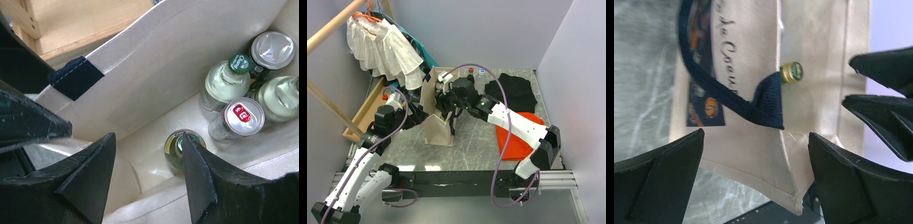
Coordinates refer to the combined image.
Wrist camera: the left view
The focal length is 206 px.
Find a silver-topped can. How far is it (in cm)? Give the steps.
Location: (272, 49)
Endpoints: (252, 42), (277, 72)
Apparent size = √((277 − 252)² + (72 − 42)²) = 39 px
Real size ≈ 5.3 cm
Distance from the camera = focal length × real size ÷ apparent size = 206 × 5.3 ÷ 39 = 28.0 cm
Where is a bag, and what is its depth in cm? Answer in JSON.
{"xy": [156, 66], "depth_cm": 23.8}
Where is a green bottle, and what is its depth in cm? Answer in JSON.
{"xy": [174, 148], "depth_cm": 26.7}
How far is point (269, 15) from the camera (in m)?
0.25
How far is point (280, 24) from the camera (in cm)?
26.8
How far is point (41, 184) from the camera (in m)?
0.06
